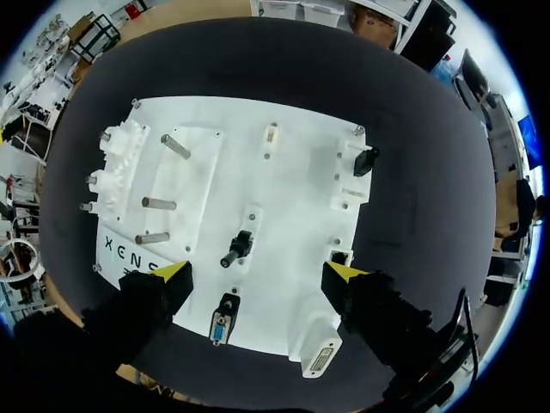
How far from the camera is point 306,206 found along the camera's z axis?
155 millimetres

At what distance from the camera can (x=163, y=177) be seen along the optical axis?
16.0cm

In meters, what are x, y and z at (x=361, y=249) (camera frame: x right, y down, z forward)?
(0.095, 0.048, 0.157)

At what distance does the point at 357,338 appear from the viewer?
14.6cm

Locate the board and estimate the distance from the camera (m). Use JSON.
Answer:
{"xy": [296, 198], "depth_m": 0.157}

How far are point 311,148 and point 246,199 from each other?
0.076m

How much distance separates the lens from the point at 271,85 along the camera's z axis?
17.8 cm

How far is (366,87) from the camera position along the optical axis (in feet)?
0.566

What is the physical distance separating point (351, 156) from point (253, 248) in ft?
0.376

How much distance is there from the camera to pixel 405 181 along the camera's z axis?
160mm

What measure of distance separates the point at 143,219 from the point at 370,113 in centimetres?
28.0

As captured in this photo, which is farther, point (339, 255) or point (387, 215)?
point (387, 215)

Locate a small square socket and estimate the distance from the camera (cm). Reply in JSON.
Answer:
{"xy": [337, 256], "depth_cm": 13.3}

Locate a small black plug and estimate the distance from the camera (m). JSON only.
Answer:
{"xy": [238, 248], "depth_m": 0.110}

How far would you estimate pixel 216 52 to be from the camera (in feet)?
0.618

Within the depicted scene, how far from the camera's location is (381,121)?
0.167 metres

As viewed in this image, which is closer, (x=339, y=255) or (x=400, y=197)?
(x=339, y=255)

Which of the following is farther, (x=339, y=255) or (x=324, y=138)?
(x=324, y=138)

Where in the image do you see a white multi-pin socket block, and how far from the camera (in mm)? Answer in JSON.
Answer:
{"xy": [317, 351], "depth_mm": 89}

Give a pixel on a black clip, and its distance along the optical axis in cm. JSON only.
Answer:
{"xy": [365, 160], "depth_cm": 11.2}

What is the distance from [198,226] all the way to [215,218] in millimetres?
18

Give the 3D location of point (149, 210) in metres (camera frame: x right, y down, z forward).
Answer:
(-0.117, 0.010, 0.158)

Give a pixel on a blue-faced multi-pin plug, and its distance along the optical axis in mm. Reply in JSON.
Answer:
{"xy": [222, 327], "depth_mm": 104}
